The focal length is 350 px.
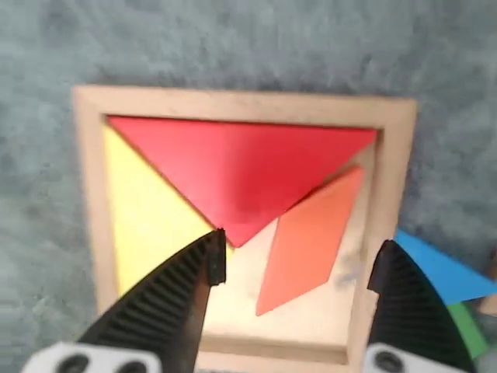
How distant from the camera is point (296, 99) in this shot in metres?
0.125

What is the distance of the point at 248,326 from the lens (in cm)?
16.1

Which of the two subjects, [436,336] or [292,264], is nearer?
[436,336]

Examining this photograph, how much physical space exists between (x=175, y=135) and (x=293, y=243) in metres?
0.063

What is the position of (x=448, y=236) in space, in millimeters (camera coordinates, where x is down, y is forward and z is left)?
(20, 143, -78)

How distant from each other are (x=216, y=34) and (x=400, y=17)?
0.064 m

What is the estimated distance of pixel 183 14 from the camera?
0.415 feet

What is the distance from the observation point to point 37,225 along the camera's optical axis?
15.9 centimetres

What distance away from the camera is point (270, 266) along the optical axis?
14.6 cm

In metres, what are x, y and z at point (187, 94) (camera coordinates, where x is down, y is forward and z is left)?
(-0.033, 0.127, 0.025)

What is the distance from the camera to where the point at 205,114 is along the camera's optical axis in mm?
128

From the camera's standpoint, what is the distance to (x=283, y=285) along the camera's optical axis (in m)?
0.148

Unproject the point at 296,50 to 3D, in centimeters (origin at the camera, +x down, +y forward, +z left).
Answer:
(-4.9, 12.7, -1.5)

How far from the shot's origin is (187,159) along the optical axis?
136 mm

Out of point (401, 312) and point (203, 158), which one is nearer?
point (401, 312)

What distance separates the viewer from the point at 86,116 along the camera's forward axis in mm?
136

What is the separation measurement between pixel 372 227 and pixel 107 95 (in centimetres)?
11.4

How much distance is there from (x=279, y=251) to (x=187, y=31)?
0.300 feet

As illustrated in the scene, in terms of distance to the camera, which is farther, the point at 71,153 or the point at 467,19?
the point at 71,153

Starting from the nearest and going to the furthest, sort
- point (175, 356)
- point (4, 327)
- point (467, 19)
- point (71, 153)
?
point (175, 356)
point (467, 19)
point (71, 153)
point (4, 327)

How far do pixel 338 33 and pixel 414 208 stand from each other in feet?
0.241

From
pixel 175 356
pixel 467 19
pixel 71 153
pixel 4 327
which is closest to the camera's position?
pixel 175 356

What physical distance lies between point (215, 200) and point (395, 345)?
83 millimetres
